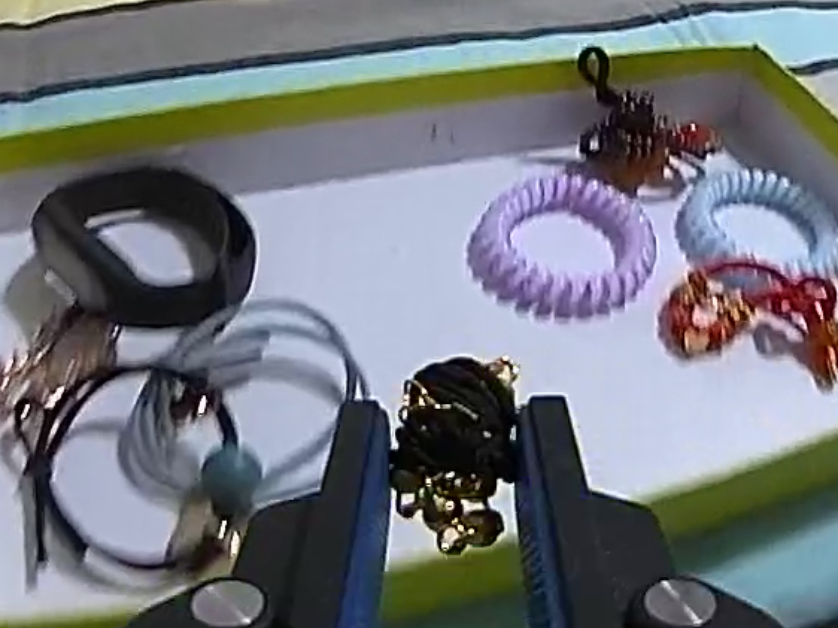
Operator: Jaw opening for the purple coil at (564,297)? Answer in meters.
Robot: 0.05 m
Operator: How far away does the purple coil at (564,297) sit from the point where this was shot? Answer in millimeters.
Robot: 246 mm
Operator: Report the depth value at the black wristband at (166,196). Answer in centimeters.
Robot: 25 cm
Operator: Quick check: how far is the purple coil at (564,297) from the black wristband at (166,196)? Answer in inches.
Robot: 5 in
